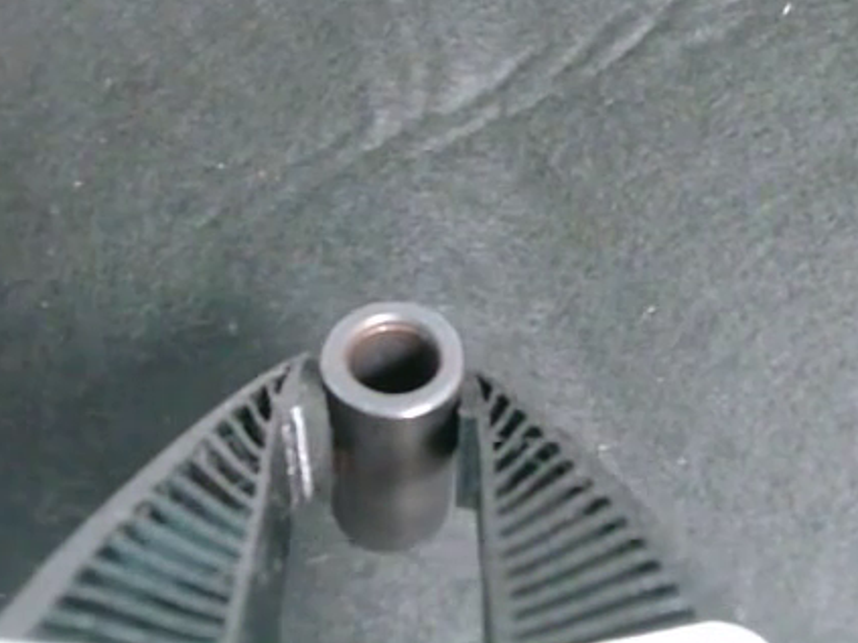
the dark cylindrical metal sleeve aperture needed (cm): 1.7
the dark cylindrical metal sleeve camera depth (cm): 12.7
